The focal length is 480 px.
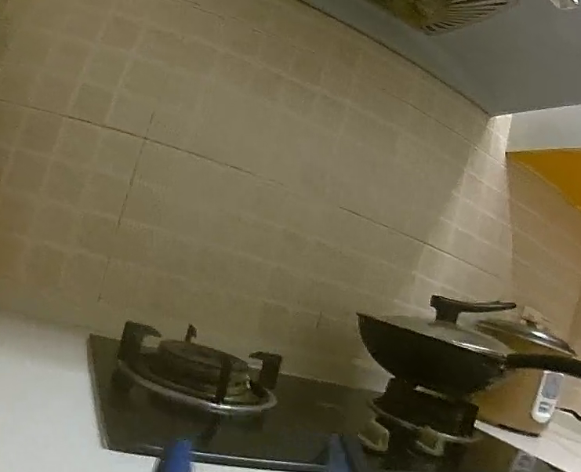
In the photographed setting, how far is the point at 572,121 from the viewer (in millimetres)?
1044

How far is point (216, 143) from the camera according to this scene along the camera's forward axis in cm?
88.6

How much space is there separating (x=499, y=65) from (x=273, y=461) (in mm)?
950

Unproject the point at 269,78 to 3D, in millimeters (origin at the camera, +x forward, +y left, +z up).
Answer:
(929, 38, 315)

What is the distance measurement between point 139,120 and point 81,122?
0.347 feet

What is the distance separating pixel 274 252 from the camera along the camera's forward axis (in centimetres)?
94.1

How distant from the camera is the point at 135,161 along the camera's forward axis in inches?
32.40

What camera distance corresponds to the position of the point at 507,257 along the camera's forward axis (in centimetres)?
123.8

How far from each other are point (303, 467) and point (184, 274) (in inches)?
20.22

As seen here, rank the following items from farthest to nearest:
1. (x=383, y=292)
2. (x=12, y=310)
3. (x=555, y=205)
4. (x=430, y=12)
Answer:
(x=555, y=205)
(x=383, y=292)
(x=430, y=12)
(x=12, y=310)

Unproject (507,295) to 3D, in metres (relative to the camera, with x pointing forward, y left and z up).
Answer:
(1.246, -0.607, -0.143)

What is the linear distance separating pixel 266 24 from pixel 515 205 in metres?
0.81

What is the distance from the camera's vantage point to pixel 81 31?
770 mm

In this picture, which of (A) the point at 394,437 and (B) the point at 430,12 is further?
(B) the point at 430,12

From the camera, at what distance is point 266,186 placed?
3.053 feet

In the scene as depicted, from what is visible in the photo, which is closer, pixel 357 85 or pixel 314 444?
pixel 314 444

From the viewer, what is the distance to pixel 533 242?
1.29m

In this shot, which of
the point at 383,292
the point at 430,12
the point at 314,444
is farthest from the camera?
the point at 383,292

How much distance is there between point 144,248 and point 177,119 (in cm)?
24.4

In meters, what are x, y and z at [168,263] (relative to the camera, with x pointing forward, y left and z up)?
(0.852, 0.220, -0.047)

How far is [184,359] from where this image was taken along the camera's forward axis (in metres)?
0.57

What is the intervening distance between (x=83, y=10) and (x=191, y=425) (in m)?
0.75

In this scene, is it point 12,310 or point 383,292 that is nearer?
point 12,310
